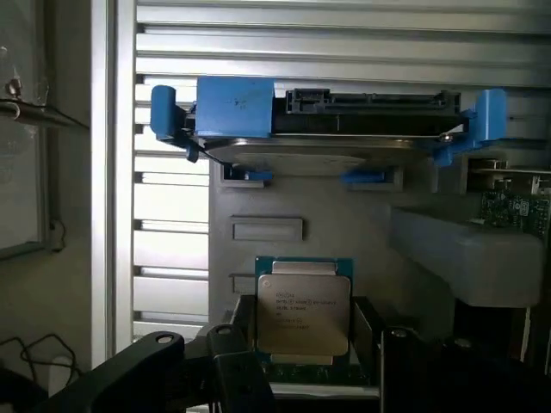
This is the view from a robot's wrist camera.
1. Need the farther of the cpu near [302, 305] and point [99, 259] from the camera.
Looks like point [99, 259].
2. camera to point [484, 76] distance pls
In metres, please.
About 0.261 metres from the camera.
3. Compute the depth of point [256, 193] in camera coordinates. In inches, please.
Approximately 10.6 inches.
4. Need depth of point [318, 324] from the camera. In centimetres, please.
Estimated at 13.6 centimetres.
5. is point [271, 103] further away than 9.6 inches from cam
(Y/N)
N
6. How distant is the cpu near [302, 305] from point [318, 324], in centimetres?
Roughly 1.0 centimetres in a straight line.
